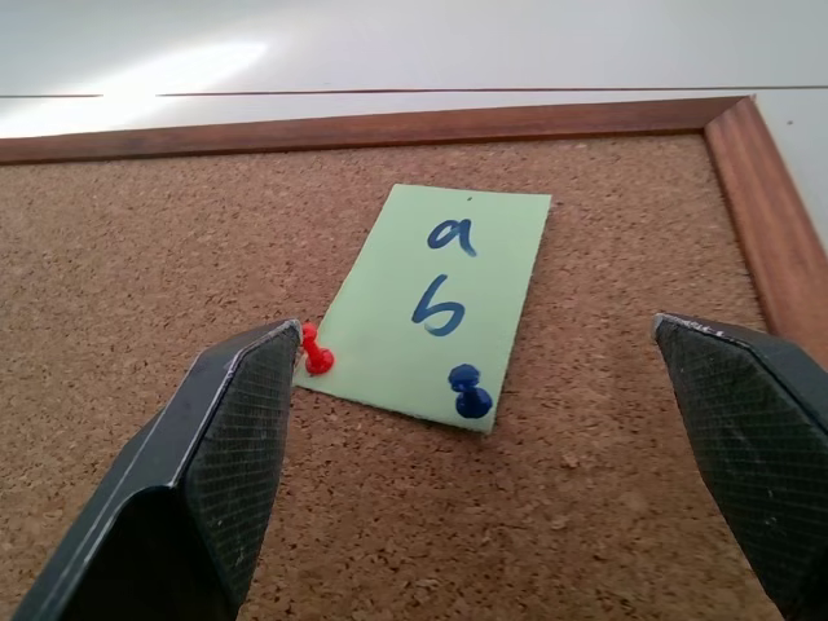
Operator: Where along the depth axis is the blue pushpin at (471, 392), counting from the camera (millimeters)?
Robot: About 118 millimeters from the camera.
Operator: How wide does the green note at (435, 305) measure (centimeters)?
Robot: 5.1 centimeters or so.
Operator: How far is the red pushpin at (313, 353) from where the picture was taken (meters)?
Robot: It's roughly 0.129 meters from the lens.
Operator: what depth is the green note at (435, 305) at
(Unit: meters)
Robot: It's roughly 0.140 meters from the lens.
